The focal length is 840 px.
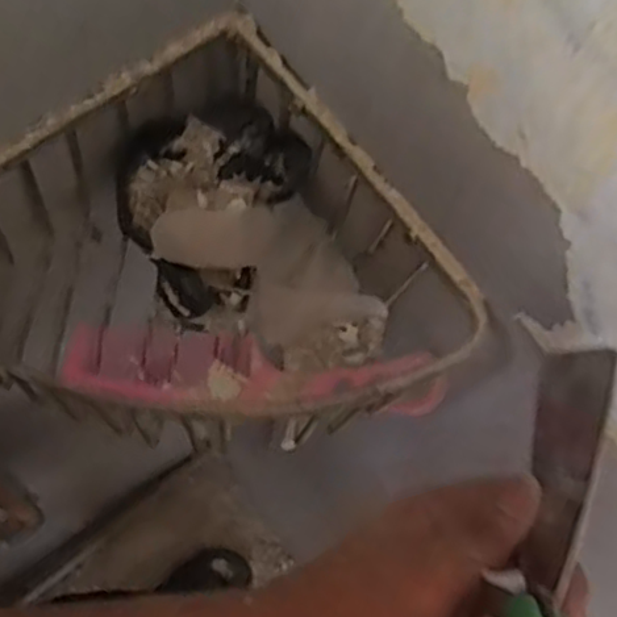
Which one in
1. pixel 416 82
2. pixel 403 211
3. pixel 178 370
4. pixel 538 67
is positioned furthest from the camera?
pixel 178 370

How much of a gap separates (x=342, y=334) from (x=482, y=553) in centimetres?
14.7

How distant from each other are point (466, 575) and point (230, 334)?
7.06 inches

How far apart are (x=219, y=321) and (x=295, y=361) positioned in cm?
4.6

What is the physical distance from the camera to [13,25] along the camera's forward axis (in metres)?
0.333

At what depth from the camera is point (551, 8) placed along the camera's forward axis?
0.256 metres

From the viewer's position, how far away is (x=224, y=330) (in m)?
0.450

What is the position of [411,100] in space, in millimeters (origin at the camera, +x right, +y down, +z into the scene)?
(40, -82, 345)

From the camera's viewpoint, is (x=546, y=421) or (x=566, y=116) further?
(x=546, y=421)

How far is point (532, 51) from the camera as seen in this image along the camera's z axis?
0.270 meters

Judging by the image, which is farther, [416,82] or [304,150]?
[304,150]

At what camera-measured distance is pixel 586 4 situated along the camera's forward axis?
244 millimetres

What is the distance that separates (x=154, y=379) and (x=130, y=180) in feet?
0.352

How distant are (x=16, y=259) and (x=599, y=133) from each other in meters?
0.299

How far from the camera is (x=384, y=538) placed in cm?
34.9

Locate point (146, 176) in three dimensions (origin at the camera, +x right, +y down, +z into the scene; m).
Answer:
(-0.088, -0.071, 0.453)

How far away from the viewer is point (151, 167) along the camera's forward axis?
0.455m

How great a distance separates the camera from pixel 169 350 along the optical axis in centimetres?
44.3

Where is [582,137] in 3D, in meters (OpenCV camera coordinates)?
(0.083, -0.052, 0.273)

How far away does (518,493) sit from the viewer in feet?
1.117

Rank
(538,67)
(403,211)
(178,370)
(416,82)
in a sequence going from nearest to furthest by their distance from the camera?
(538,67) < (416,82) < (403,211) < (178,370)

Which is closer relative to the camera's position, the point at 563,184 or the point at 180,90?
the point at 563,184

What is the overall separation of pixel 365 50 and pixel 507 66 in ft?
0.278
